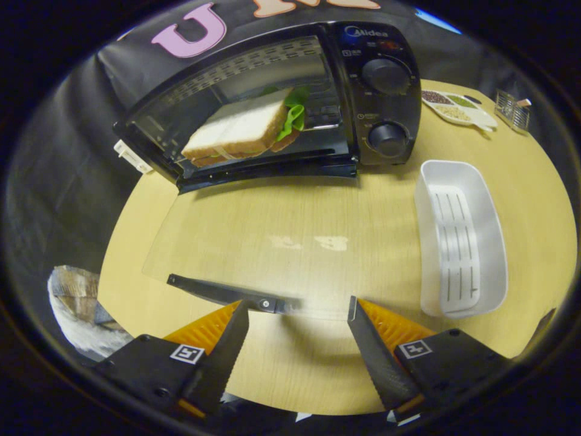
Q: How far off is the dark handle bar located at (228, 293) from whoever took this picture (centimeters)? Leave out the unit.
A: 15.9
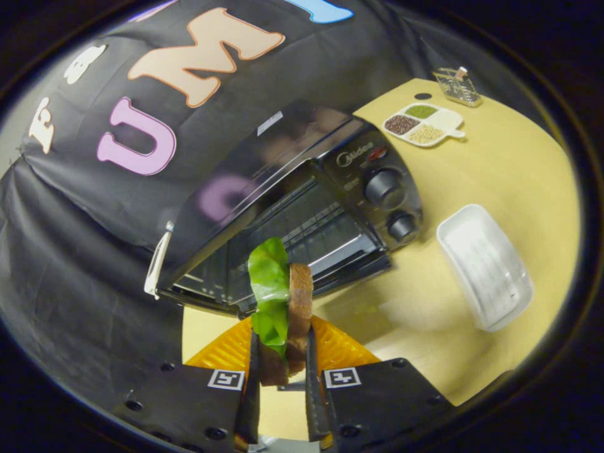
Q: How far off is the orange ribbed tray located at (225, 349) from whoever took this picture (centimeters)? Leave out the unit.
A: 8.3
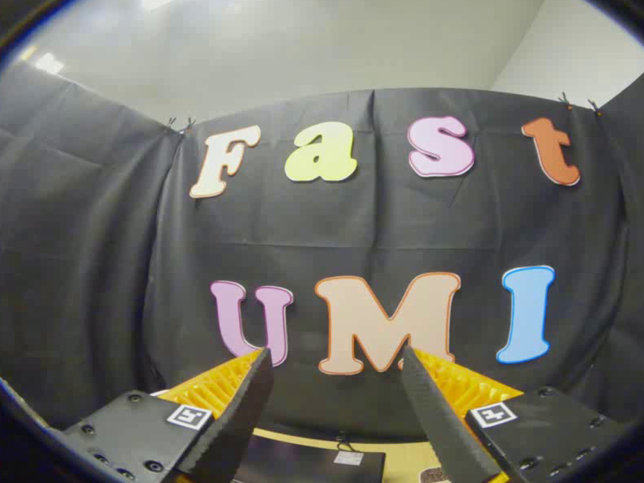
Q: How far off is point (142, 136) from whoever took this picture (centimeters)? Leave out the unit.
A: 83.2
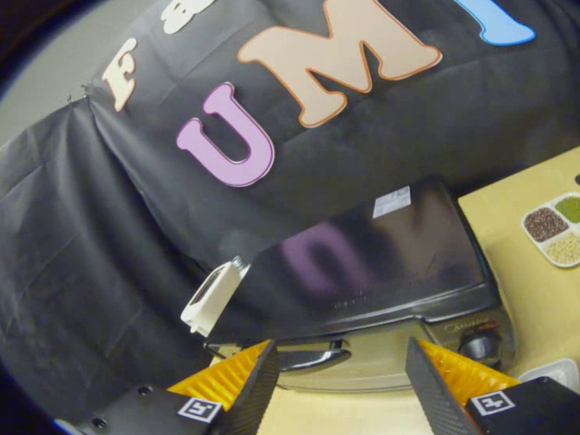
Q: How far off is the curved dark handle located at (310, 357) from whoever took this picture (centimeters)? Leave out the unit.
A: 18.0
